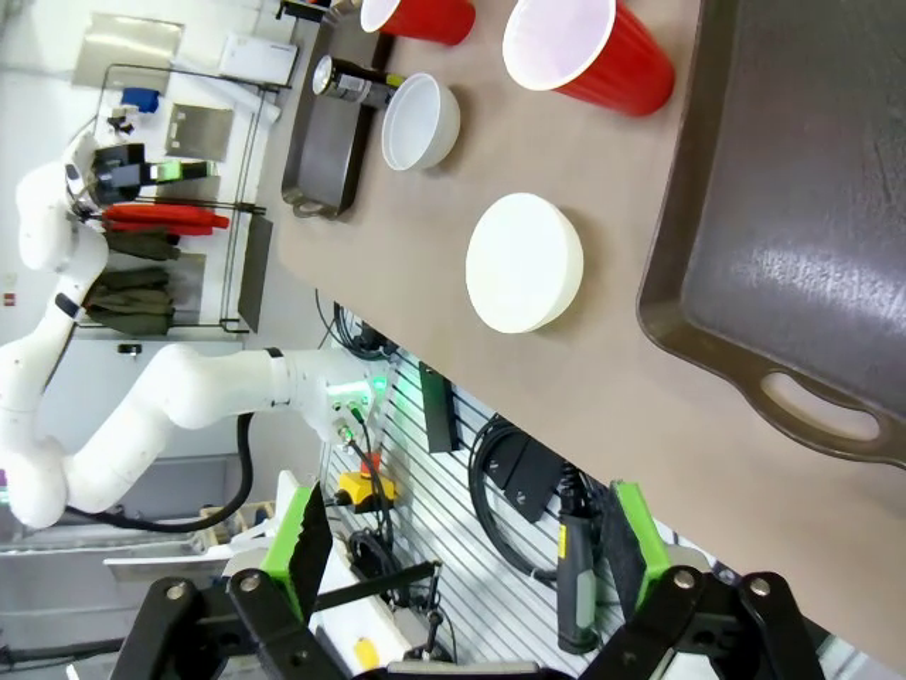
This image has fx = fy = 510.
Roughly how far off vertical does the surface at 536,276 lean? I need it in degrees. 88°
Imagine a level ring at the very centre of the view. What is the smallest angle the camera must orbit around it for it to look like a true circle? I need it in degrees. 51°
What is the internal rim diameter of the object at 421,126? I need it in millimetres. 109 millimeters
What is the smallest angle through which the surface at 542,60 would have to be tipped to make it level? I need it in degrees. 63°
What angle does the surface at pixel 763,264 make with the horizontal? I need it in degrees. 1°
